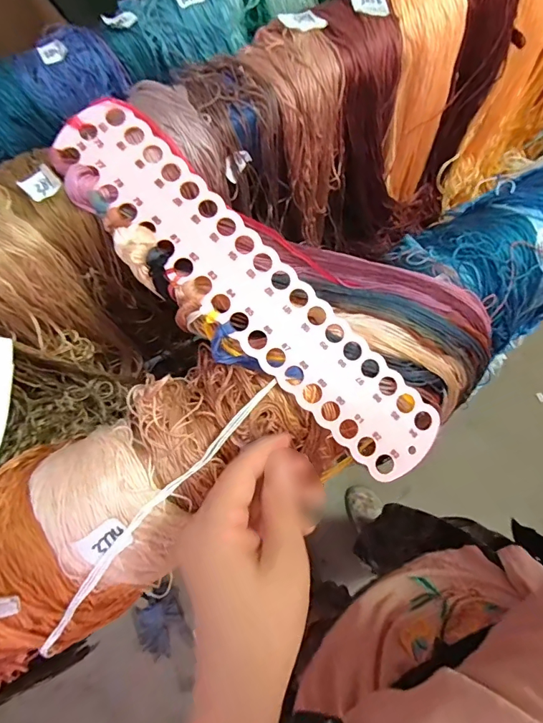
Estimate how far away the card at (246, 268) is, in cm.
26.3
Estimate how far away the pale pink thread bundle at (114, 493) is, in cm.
25.4
